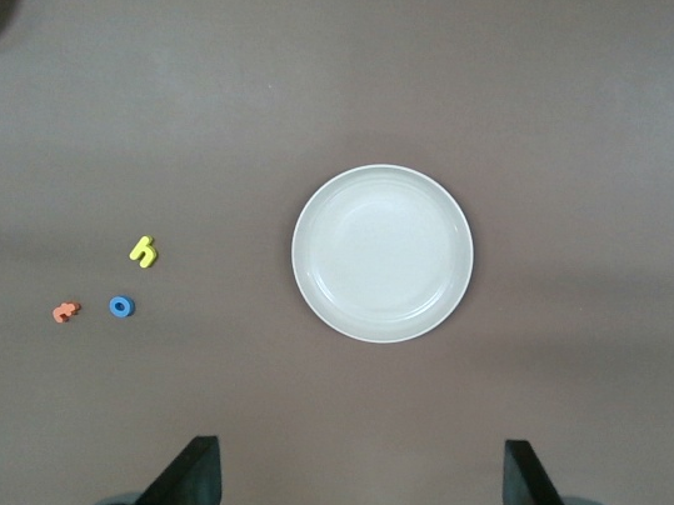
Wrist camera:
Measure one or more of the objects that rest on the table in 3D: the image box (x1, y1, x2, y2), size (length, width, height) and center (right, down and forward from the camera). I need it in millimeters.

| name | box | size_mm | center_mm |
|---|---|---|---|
| white plate | [291, 165, 473, 342] | [194, 192, 18] | [51, 4, 542] |

